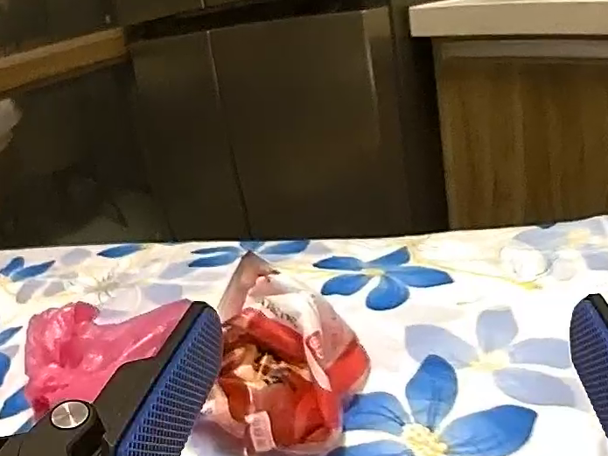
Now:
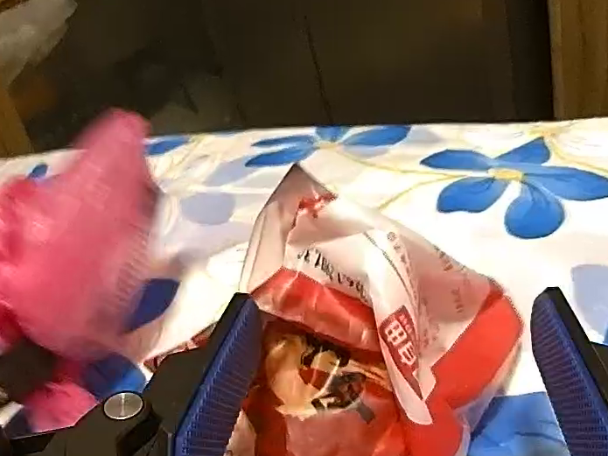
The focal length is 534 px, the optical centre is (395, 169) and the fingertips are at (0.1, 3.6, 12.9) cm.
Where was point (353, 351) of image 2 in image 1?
[284, 356]
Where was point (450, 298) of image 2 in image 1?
[331, 338]
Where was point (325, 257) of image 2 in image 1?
[273, 304]
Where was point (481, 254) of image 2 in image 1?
[348, 318]
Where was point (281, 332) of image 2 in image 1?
[244, 342]
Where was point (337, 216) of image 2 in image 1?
[280, 283]
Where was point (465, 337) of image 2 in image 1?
[340, 359]
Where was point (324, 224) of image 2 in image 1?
[273, 286]
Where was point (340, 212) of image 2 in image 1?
[282, 281]
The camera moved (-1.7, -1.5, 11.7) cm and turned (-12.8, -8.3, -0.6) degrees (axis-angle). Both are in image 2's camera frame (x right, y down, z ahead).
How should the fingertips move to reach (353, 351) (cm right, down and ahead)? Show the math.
In image 1: (284, 356)
Lens distortion: too large to triangulate
Depth by eye ≈ 10.8 cm
Right of the camera = (x - centre x) * depth / focal length = (353 - 395) * 10.8 / 534 = -0.8 cm
Down from the camera = (y - centre y) * depth / focal length = (351 - 169) * 10.8 / 534 = 3.7 cm
Offset = (right, down, depth) - fingertips = (-0.8, 3.7, 10.8) - (0.1, 3.6, 12.9) = (-0.9, 0.1, -2.1) cm
Between the fingers? yes
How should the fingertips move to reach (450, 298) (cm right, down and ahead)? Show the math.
In image 1: (331, 338)
Lens distortion: too large to triangulate
Depth by eye ≈ 12.6 cm
Right of the camera = (x - centre x) * depth / focal length = (450 - 395) * 12.6 / 534 = 1.3 cm
Down from the camera = (y - centre y) * depth / focal length = (298 - 169) * 12.6 / 534 = 3.0 cm
Offset = (right, down, depth) - fingertips = (1.3, 3.0, 12.6) - (0.1, 3.6, 12.9) = (1.2, -0.6, -0.3) cm
Between the fingers? yes
